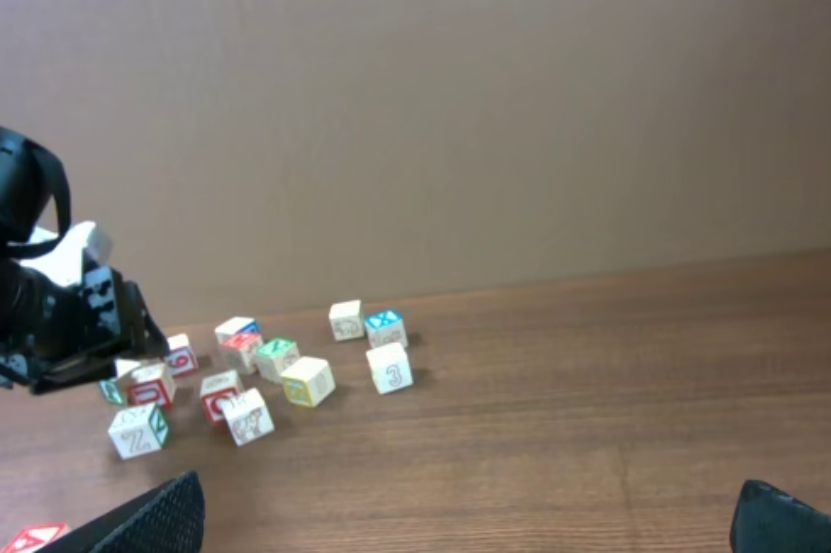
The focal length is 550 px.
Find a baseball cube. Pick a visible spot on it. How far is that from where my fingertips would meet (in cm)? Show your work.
Where the fingertips would meet: pixel (466, 506), depth ≈ 9.5 cm
Baseball cube: pixel (309, 375), depth ≈ 46.3 cm
Forward = object depth − fingertip depth = 46.3 − 9.5 = 36.8 cm
Right of the fingertips ≈ -13.3 cm
Down from the fingertips ≈ 2.5 cm
Straight-line distance = √(forward² + right² + down²) = √(36.8² + (-13.3)² + 2.5²) = 39.2 cm
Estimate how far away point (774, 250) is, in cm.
61.7
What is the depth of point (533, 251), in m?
0.63
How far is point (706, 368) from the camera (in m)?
0.44
